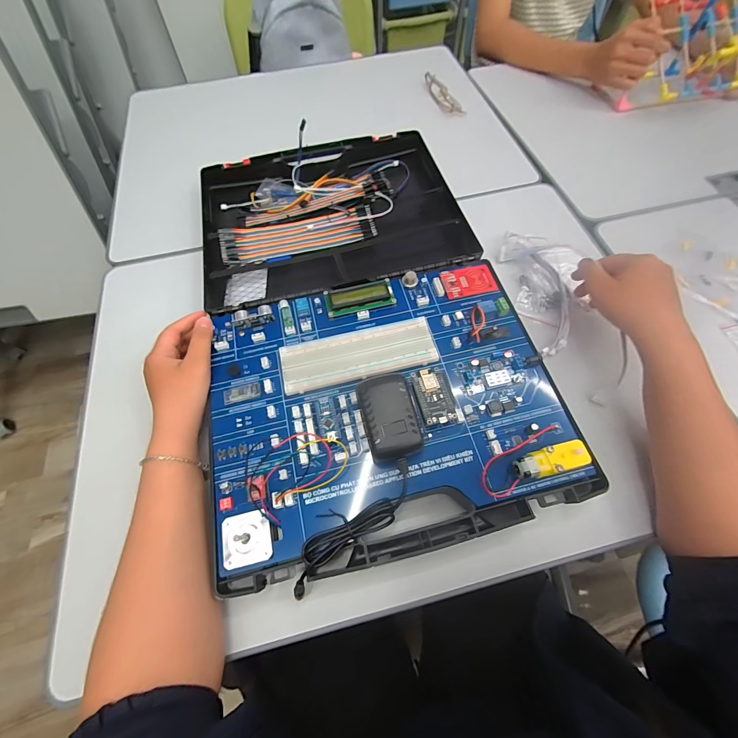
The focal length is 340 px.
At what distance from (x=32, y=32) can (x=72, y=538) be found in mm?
863

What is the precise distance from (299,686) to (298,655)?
0.074 ft

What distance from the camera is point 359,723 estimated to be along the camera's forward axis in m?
0.306

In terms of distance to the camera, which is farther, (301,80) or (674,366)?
(301,80)

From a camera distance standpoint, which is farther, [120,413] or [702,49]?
[702,49]

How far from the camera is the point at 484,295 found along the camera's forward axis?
40.9 centimetres

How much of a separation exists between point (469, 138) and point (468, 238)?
28.2 centimetres

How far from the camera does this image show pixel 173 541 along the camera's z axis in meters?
0.296

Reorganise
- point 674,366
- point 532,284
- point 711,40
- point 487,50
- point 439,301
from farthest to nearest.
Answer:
point 487,50
point 711,40
point 532,284
point 439,301
point 674,366

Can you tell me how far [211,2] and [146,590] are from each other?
61.09 inches

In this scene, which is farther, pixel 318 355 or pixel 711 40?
pixel 711 40

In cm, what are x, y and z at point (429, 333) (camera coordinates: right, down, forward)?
(6.7, -3.9, 38.1)

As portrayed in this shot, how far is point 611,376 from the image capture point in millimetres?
377

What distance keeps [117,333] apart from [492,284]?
0.486 meters

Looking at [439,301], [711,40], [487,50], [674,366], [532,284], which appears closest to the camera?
[674,366]

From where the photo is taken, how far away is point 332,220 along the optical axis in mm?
489

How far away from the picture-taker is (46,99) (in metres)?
0.580

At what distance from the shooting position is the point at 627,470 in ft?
1.163

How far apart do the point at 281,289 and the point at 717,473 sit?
48.7 centimetres

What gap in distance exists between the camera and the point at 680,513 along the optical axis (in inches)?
11.94

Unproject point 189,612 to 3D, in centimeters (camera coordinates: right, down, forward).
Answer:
(-14.5, 19.7, 27.8)

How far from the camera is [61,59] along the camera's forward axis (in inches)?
26.12

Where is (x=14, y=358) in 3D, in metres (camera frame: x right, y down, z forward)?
(-1.157, -0.034, 1.123)
